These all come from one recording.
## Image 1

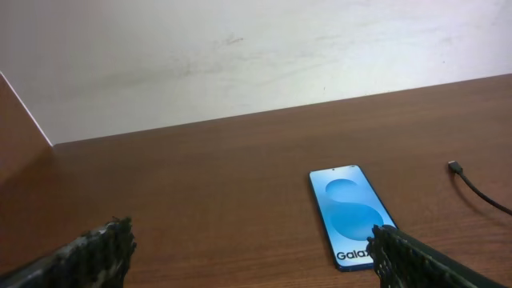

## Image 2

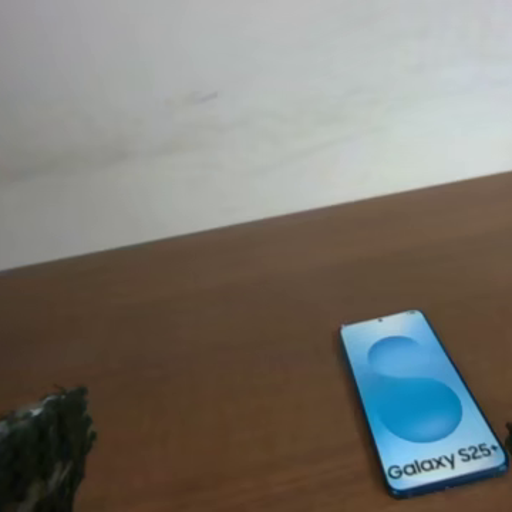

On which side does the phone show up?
Right.
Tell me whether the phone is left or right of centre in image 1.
Right.
